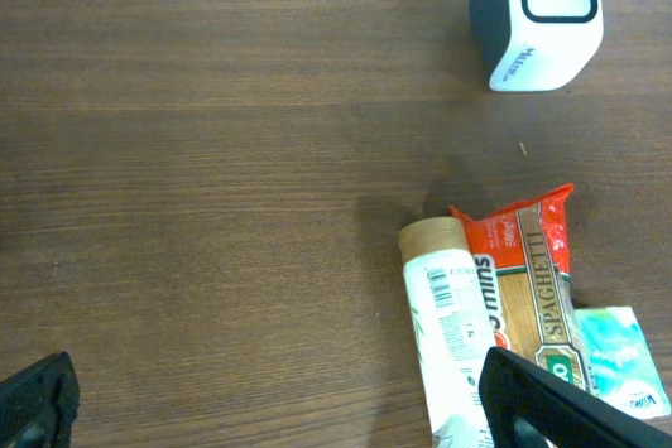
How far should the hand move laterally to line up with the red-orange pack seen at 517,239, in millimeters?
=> right 169 millimeters
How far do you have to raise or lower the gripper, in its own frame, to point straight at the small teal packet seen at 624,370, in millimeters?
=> down 142 millimeters
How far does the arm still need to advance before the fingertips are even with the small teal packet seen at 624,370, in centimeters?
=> 14.1 centimeters
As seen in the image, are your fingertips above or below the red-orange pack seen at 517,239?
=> below
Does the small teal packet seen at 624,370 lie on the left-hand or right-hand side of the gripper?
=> right
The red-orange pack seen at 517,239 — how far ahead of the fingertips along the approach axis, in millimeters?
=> 190 millimeters
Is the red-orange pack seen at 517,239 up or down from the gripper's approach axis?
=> down
